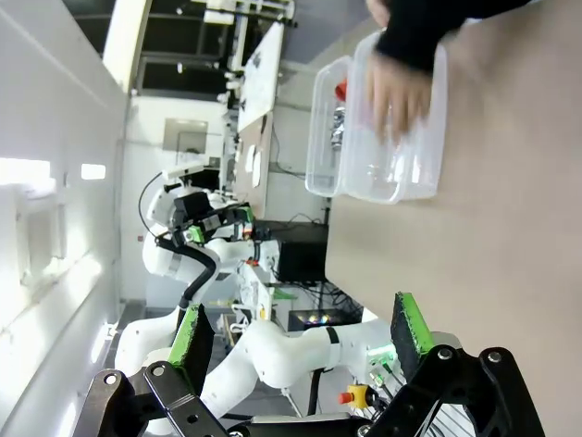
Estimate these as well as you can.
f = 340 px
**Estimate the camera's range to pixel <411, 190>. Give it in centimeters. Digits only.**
58.6

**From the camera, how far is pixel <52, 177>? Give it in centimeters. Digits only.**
247.7

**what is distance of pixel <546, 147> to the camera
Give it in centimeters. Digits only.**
34.7

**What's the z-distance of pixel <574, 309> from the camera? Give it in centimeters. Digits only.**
29.1

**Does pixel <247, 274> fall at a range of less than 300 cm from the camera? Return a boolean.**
true

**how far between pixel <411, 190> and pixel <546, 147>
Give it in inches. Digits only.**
10.6

